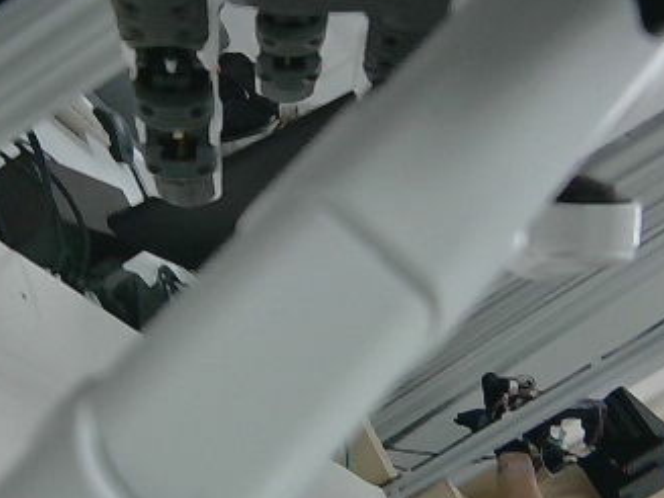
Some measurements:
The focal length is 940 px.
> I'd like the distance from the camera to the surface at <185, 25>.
Approximately 156 mm
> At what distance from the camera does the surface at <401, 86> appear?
Approximately 74 mm
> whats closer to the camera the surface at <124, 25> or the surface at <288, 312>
The surface at <288, 312>
